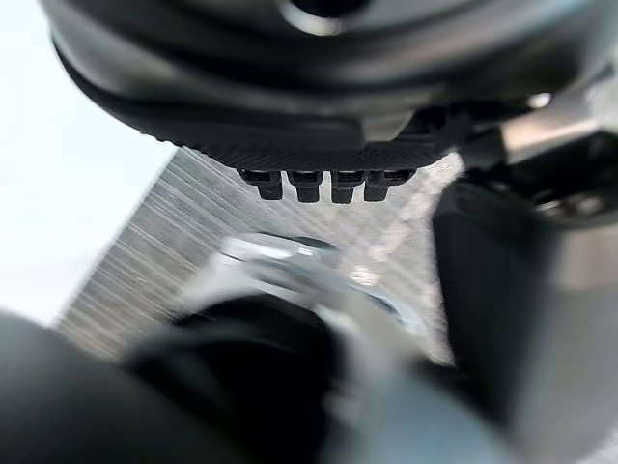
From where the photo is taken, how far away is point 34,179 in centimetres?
34.3

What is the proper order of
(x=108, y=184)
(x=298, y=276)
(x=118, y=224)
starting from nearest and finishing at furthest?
(x=298, y=276) → (x=108, y=184) → (x=118, y=224)

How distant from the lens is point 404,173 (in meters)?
0.096

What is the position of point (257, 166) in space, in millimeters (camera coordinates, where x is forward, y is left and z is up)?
(82, 19, 23)

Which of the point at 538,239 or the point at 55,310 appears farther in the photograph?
the point at 55,310

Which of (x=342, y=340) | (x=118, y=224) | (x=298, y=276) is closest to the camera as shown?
(x=342, y=340)

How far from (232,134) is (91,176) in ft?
1.629

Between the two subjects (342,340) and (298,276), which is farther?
(298,276)

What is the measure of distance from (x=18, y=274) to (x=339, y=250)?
536 millimetres

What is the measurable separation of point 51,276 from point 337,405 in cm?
62.8

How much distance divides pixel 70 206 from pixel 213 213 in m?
0.234

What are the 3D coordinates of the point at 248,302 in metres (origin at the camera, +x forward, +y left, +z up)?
(0.119, 0.031, -0.023)

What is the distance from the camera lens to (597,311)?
0.129 ft

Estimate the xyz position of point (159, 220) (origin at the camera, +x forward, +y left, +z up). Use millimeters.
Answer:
(598, 342, 52)

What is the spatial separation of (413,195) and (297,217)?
0.857 ft

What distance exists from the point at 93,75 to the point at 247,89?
2.6 centimetres

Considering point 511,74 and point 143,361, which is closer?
point 511,74

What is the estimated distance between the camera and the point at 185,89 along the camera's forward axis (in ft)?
0.154

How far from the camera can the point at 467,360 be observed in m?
0.052

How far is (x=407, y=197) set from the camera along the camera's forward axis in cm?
63.7

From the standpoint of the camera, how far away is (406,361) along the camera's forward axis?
0.068m

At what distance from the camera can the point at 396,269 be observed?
651 mm

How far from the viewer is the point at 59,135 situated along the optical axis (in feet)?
1.097
